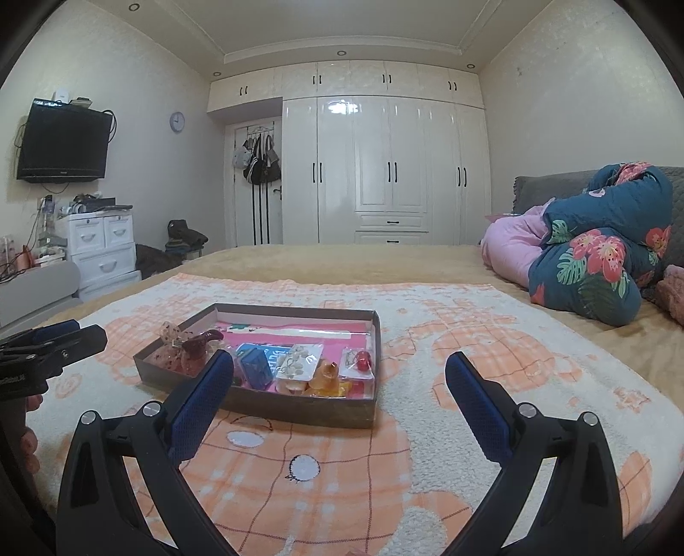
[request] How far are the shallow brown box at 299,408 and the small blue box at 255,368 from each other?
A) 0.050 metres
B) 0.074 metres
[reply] B
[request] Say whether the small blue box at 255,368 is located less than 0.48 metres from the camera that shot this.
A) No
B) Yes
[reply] B
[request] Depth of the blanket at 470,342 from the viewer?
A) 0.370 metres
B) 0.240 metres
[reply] A
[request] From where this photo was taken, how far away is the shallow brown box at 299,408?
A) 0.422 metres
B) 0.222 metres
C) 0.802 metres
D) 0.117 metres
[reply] B
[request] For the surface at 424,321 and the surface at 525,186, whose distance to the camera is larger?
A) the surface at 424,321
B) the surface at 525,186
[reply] B
